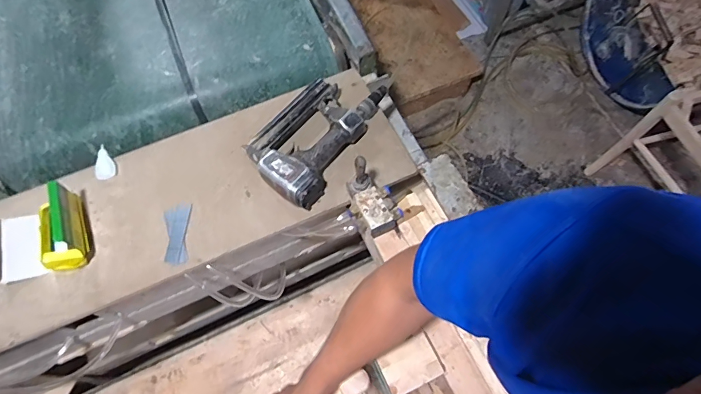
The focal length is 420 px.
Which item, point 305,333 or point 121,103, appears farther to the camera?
point 305,333

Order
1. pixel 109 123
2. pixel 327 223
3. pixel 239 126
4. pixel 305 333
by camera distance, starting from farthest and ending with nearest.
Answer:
1. pixel 305 333
2. pixel 109 123
3. pixel 239 126
4. pixel 327 223

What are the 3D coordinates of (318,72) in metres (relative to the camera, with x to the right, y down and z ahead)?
(-0.079, -0.306, 1.031)

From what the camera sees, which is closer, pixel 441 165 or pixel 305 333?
pixel 441 165

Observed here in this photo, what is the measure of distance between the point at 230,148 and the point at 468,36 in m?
1.527

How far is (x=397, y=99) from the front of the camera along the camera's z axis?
171.6 cm

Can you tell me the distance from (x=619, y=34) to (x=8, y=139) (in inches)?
78.66

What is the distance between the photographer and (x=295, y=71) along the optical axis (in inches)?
40.16

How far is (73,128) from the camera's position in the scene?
946 millimetres

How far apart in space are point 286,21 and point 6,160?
70.5 centimetres

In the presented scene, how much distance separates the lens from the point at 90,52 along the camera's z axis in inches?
40.21

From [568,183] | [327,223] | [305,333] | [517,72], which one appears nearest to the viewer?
[327,223]

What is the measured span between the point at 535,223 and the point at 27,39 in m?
1.278

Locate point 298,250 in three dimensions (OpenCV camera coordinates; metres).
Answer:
(-0.106, 0.109, 0.859)

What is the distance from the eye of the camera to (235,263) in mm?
787

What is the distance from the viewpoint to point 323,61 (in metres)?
1.034

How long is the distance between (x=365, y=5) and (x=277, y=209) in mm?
1435

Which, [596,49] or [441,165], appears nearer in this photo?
[441,165]

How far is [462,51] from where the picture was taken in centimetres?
173.5

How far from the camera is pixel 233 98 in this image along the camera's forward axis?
3.297 feet

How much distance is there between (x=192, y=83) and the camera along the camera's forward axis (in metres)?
0.992

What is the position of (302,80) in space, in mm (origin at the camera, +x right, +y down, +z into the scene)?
(-117, -285, 1031)

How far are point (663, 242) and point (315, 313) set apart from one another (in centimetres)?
94.0
